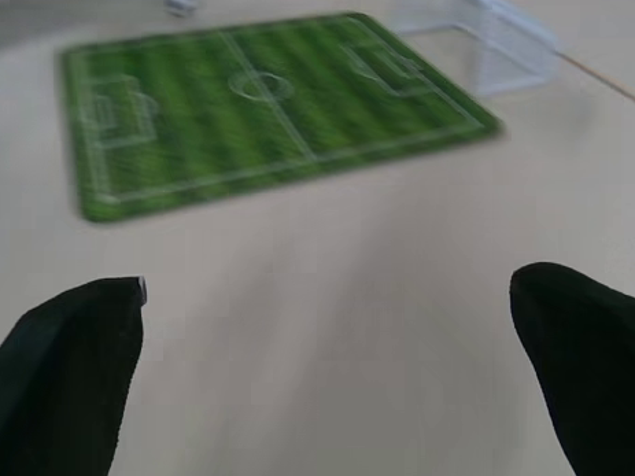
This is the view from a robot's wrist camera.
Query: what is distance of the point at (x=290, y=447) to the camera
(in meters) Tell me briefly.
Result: The estimated depth of the point at (x=290, y=447) from the camera is 0.167 meters.
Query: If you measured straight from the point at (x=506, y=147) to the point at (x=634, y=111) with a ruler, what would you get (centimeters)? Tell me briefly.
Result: From the point at (x=506, y=147) to the point at (x=634, y=111) it is 10.1 centimeters.
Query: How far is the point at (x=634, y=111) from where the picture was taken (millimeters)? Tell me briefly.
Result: The range from the camera to the point at (x=634, y=111) is 337 millimeters.
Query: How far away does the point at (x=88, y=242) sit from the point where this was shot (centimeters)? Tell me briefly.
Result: Seen from the camera, the point at (x=88, y=242) lies at a depth of 23.7 centimeters.
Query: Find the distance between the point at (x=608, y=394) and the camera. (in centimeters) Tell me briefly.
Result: The distance between the lens and the point at (x=608, y=394) is 7.2 centimeters.
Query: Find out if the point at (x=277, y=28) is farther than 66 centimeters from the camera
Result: no
